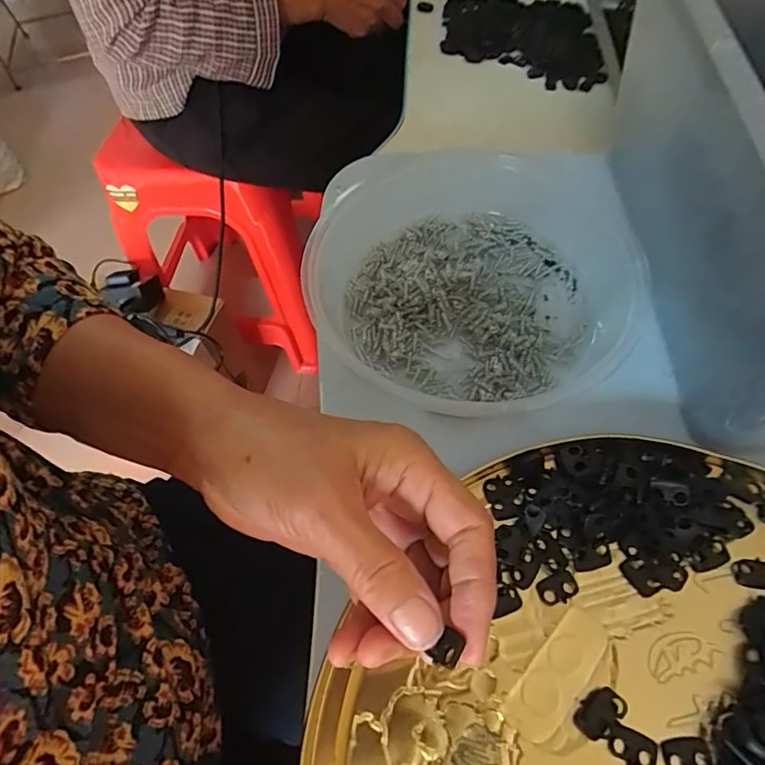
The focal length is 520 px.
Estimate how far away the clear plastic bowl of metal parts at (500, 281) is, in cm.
33.6
